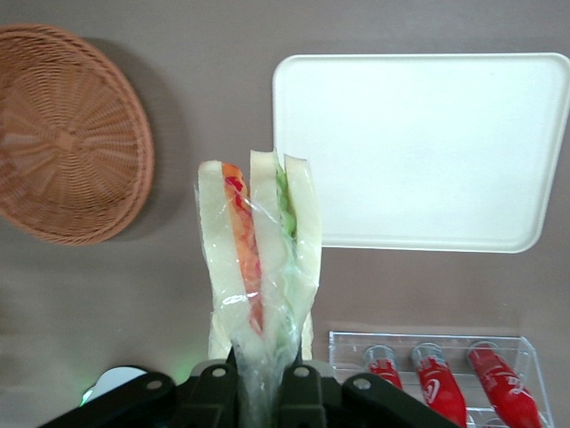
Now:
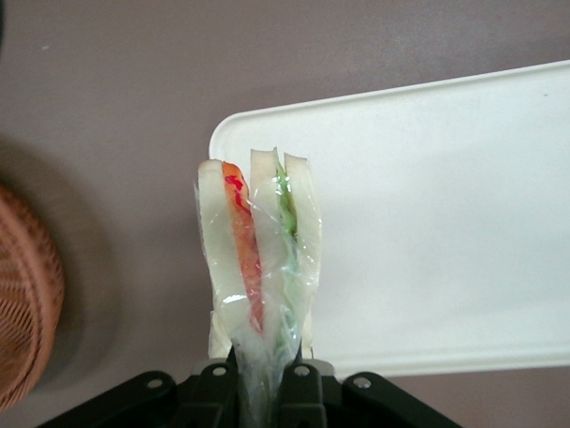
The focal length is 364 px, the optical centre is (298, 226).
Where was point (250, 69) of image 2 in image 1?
[309, 26]
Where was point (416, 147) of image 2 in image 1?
[408, 96]
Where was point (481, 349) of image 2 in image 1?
[429, 238]
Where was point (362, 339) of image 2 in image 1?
[354, 223]
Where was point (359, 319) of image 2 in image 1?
[354, 209]
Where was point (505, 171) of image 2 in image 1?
[461, 120]
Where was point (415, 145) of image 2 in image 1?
[407, 94]
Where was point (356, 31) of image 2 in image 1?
[382, 12]
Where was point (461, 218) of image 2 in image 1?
[429, 147]
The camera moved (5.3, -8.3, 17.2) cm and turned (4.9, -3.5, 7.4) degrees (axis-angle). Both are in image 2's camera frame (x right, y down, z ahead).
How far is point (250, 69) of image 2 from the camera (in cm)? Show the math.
In image 1: (309, 26)
Lens distortion: small
Without the rotation = (309, 26) rotated by (-4.9, 3.5, -7.4) degrees = (307, 63)
Shift in x = 307 - 250 = 57 px
Pixels from centre = 307 - 298 = 9 px
Depth = (focal length * move right - pixels from centre * move ahead) / shift = (364 * 5.3 - 9 * 17.2) / 57 = (1929.2 - 154.8) / 57 = 1774.4 / 57 = 31.1 cm
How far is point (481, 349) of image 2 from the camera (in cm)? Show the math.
In image 1: (429, 238)
Lens distortion: small
Without the rotation = (429, 238) rotated by (-4.9, 3.5, -7.4) degrees = (458, 251)
Shift in y = 251 - 349 = -98 px
Pixels from centre = 251 - 226 = 25 px
Depth = (focal length * move down - pixels from centre * move ahead) / shift = (364 * (-8.3) - 25 * 17.2) / (-98) = (-3021.2 - 430) / (-98) = -3451.2 / (-98) = 35.2 cm
